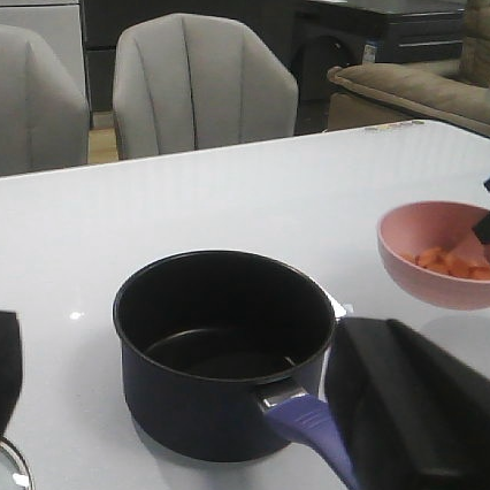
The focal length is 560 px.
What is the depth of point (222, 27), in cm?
144.4
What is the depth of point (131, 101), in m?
1.305
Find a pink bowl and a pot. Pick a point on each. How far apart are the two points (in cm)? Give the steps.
Pink bowl: pixel (414, 228), depth ≈ 55.7 cm
Pot: pixel (224, 331), depth ≈ 52.9 cm
Gap in the image plane ≈ 21.2 cm
Depth gap = 55.7 - 52.9 = 2.8 cm
Total distance = sqrt(gap in the image plane^2 + depth gap^2) = sqrt(21.2^2 + 2.8^2) = 21.4 cm
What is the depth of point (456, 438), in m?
0.078
